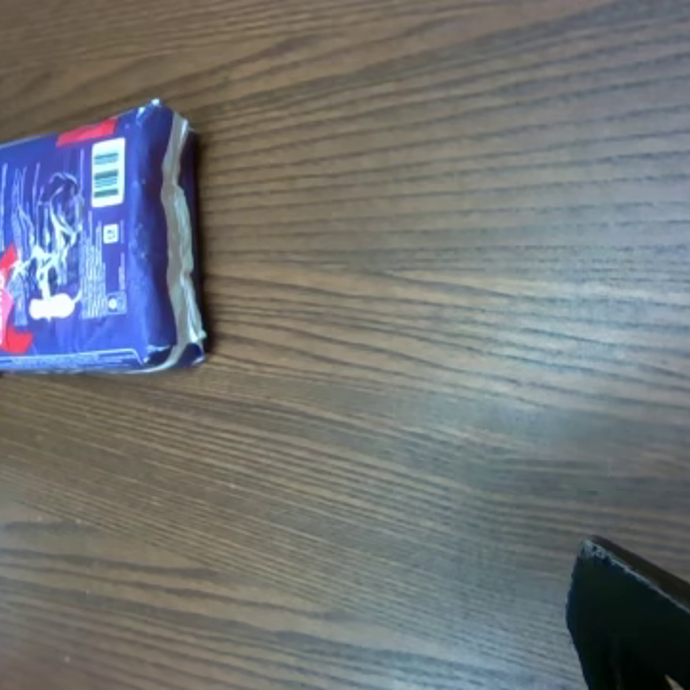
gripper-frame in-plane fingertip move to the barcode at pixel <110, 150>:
left: 3.0 inches and up: 1.2 inches
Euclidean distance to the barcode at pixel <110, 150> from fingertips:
10.1 inches
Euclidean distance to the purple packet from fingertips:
9.9 inches
